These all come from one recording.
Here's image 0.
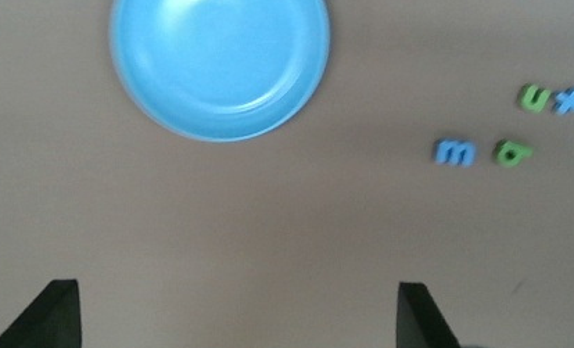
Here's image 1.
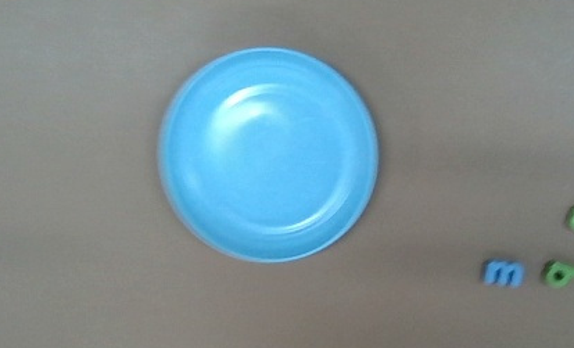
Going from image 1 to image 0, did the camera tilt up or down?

Down

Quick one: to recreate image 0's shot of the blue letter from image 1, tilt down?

Yes

